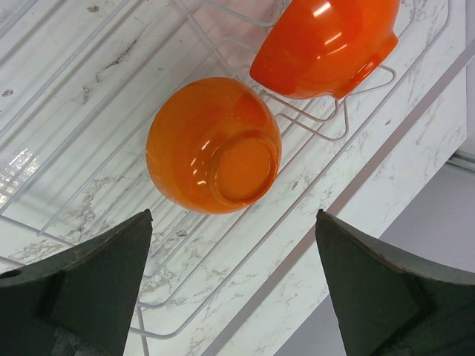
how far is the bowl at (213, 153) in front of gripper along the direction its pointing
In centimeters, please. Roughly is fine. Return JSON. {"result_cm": 6}
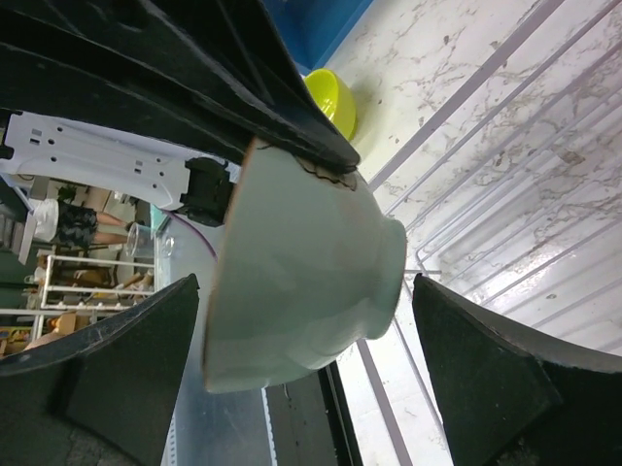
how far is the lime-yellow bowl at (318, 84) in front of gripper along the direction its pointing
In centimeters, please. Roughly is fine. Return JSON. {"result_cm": 37}
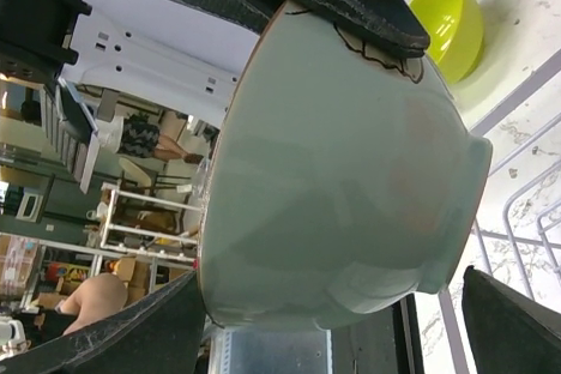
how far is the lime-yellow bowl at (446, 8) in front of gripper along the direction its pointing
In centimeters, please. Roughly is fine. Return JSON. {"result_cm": 37}
